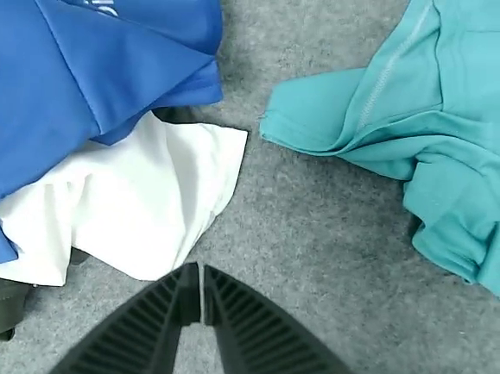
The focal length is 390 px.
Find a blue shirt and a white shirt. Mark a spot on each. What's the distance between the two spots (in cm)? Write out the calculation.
Blue shirt: pixel (52, 86), depth ≈ 17.1 cm
White shirt: pixel (138, 208), depth ≈ 22.2 cm
Offset in the image plane ≈ 5.9 cm
Depth offset = 22.2 - 17.1 = 5.1 cm
Total distance = sqrt(offset in the image plane^2 + depth offset^2) = sqrt(5.9^2 + 5.1^2) = 7.8 cm
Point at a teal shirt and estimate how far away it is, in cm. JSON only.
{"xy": [431, 129], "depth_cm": 27.3}
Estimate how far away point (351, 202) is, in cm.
28.8
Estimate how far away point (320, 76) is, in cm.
29.6
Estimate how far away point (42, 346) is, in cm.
28.8
